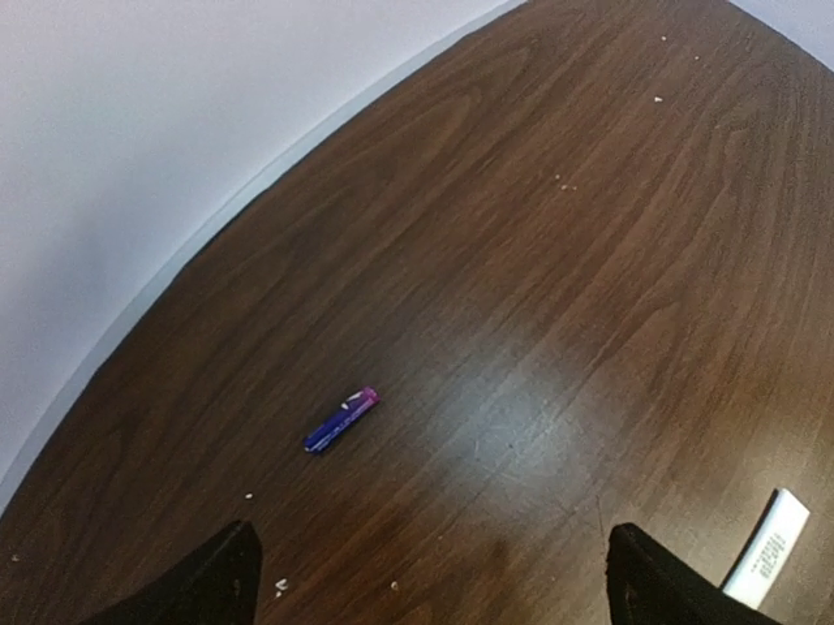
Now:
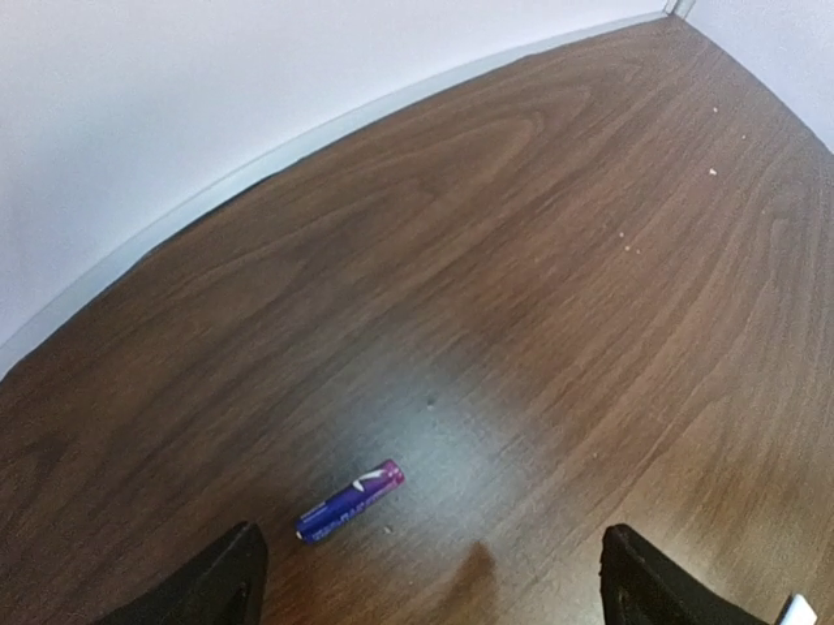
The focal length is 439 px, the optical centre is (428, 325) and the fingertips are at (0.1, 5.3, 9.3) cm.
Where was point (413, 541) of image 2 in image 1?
[393, 446]
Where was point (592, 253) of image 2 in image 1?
[529, 197]
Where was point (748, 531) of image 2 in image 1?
[714, 427]
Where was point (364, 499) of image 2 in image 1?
[349, 415]
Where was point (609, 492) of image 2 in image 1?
[558, 395]
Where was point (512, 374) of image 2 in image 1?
[462, 307]
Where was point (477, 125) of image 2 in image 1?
[422, 112]
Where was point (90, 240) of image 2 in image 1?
[140, 266]
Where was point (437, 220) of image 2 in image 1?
[392, 199]
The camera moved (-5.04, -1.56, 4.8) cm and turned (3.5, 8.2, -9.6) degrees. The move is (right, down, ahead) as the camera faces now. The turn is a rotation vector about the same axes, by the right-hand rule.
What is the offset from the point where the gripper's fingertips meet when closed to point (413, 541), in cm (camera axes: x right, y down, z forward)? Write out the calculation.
In image 1: (393, 446)
Lens distortion: large, but it has little effect on this depth
Without the rotation = (393, 446) rotated by (-3.5, -8.2, 9.6) degrees = (304, 465)
Disparity in x = 304 - 413 = -109 px
Pixels from centre = 304 - 428 = -124 px
Depth = (focal length * move right - pixels from centre * move ahead) / disparity = (439 * (-5.04) - (-124) * 4.8) / (-109) = (-2212.56 - (-595.2)) / (-109) = -1617.36 / (-109) = 14.8 cm
Right of the camera ≈ -0.6 cm
Down from the camera ≈ 7.9 cm
Offset = (right, down, depth) - fingertips = (-0.6, 7.9, 14.8) - (0.1, 5.3, 9.3) = (-0.7, 2.6, 5.5) cm
Is that point where the fingertips would close? no
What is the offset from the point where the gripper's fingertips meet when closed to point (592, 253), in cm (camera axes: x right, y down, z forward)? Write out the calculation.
In image 1: (529, 197)
Lens distortion: small
Without the rotation = (529, 197) rotated by (-3.5, -8.2, 9.6) degrees = (481, 241)
Disparity in x = 481 - 592 = -111 px
Pixels from centre = 481 - 428 = 53 px
Depth = (focal length * move right - pixels from centre * move ahead) / disparity = (439 * (-5.04) - 53 * 4.8) / (-111) = (-2212.56 - 254.4) / (-111) = -2466.96 / (-111) = 22.2 cm
Right of the camera ≈ 8.8 cm
Down from the camera ≈ -3.9 cm
Offset = (right, down, depth) - fingertips = (8.8, -3.9, 22.2) - (0.1, 5.3, 9.3) = (8.7, -9.2, 12.9) cm
Is that point where the fingertips would close? no
